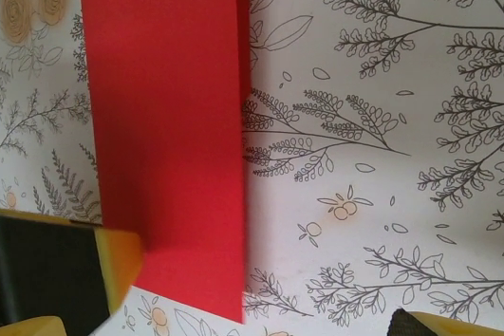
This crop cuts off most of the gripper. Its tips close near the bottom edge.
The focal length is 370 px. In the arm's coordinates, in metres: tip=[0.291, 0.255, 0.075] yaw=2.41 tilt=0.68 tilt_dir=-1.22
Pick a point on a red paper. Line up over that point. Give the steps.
Red paper: pixel (167, 24)
Spot straight below the gripper: (321, 261)
Gap right in the picture ≈ -0.066 m
Gap up in the picture ≈ 0.097 m
Picture right, in the arm's axes = (cos(yaw), sin(yaw)) = (cos(2.41), sin(2.41)) = (-0.744, 0.668)
Picture up, in the arm's axes = (-sin(yaw), cos(yaw)) = (-0.668, -0.744)
Move = gap right × picture right + gap up × picture up = -0.066 × (-0.744, 0.668) + 0.097 × (-0.668, -0.744) = (-0.016, -0.116) m
Goal = tip + move = (0.291, 0.255) + (-0.016, -0.116) = (0.275, 0.139) m
Distance to move = √((-0.016)² + (-0.116)²) = 0.117 m
Lined up before the move (within 0.02 m)? 0.117 ≥ 0.02, so no
